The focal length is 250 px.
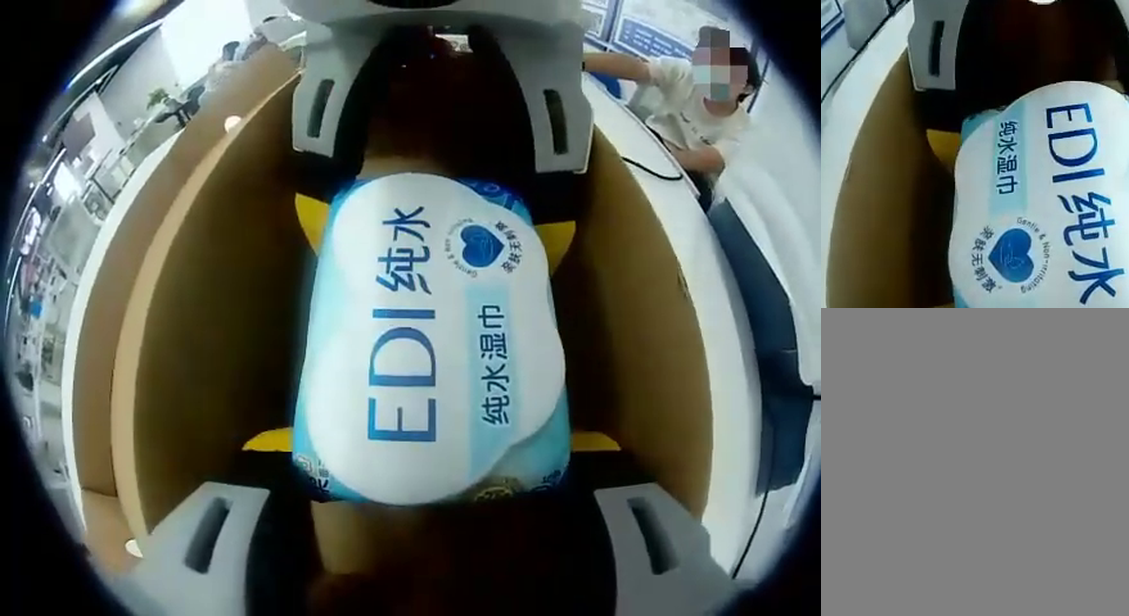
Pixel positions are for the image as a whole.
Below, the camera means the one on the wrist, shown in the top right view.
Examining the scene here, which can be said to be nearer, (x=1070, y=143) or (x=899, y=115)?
(x=1070, y=143)

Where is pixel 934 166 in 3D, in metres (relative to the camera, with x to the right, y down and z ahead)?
(-0.026, 0.007, 0.154)

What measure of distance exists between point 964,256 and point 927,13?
10.4cm

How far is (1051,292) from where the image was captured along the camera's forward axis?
62 millimetres

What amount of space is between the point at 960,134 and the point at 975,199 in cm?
4.9

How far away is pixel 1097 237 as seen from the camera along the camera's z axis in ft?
0.21

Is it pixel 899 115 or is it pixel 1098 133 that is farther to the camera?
pixel 899 115

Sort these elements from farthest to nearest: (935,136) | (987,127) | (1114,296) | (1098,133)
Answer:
(935,136)
(987,127)
(1098,133)
(1114,296)

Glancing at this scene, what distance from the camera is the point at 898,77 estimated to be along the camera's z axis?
0.410 feet

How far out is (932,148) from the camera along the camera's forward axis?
0.15 m

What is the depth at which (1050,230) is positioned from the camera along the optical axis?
0.239ft

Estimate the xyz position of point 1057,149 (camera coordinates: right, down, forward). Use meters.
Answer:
(0.031, -0.002, 0.091)

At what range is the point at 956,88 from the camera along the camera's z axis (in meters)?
0.12

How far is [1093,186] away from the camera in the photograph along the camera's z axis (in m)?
0.08

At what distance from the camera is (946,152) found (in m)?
0.14

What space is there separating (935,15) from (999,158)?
0.07 m

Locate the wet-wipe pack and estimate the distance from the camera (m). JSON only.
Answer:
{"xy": [1073, 252], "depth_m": 0.066}
